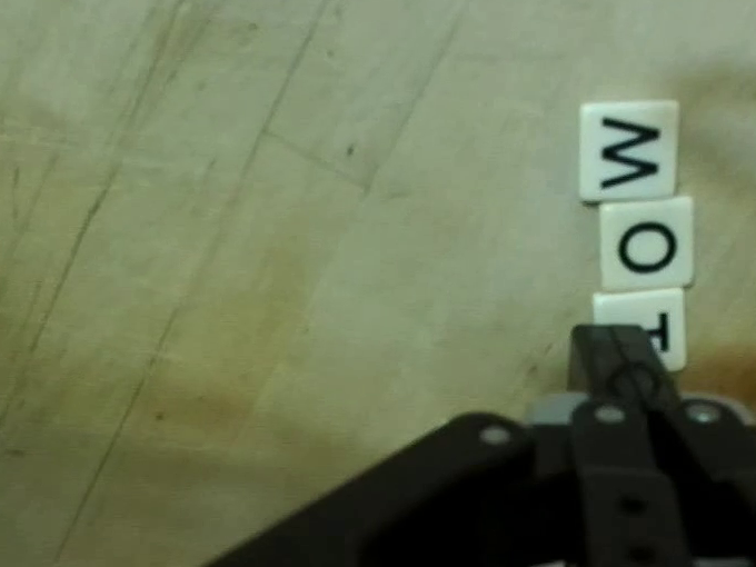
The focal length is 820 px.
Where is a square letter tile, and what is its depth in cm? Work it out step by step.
Location: (626, 127)
Opposite edges: (579, 151), (676, 151)
Apparent span = 676 - 579 = 97 px
Real span ≈ 1.9 cm
Depth = focal length * real span / apparent span = 820 * 1.9 / 97 = 16.1 cm
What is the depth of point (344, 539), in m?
0.097
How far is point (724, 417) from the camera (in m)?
0.126
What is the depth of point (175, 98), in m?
0.158
